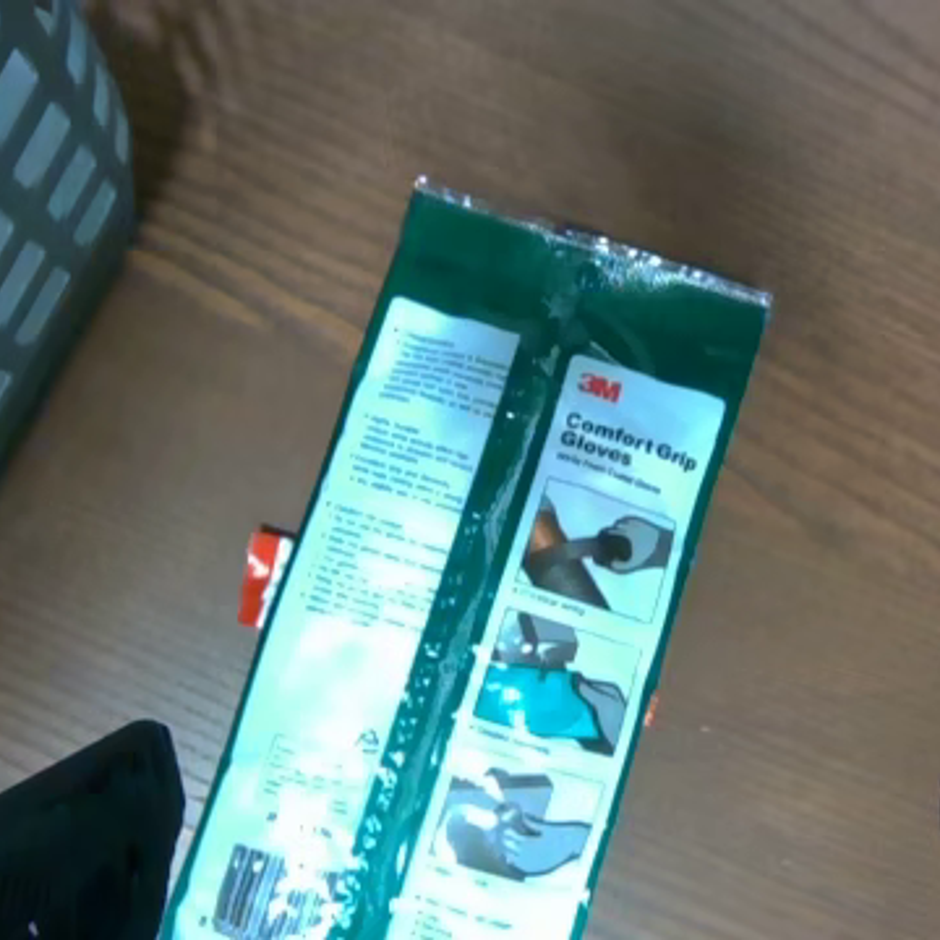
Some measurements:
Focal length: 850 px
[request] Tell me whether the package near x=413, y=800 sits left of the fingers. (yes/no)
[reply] yes
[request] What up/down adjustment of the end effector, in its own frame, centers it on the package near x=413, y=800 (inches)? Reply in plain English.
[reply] A correction of 6.0 inches down.
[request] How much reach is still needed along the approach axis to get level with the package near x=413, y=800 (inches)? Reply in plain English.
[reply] I'd say 5.4 inches.
